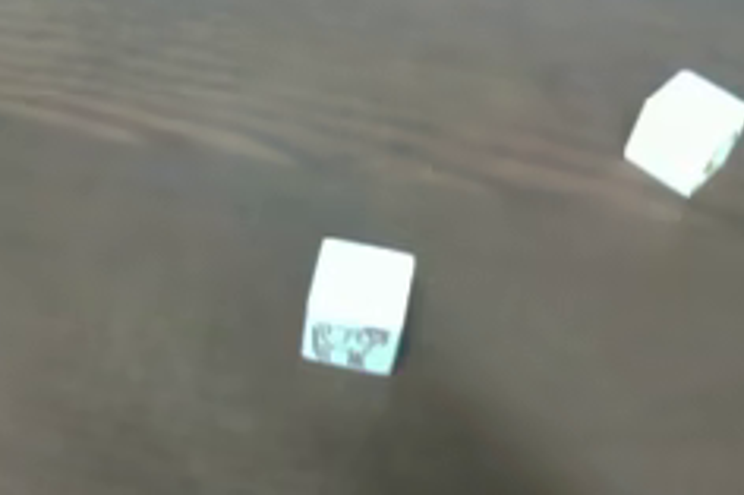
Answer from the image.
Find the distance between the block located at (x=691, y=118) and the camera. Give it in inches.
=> 14.8 in
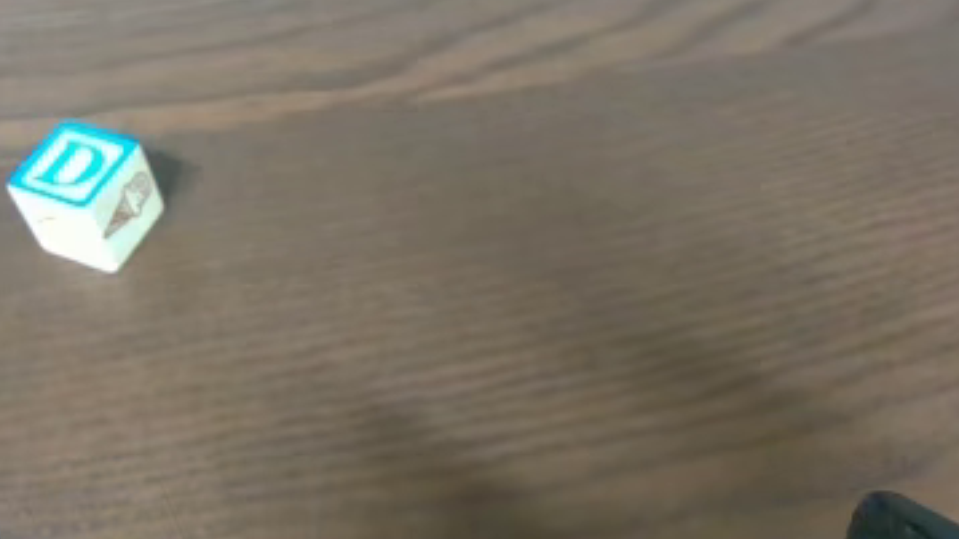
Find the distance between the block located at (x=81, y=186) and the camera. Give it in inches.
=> 10.0 in
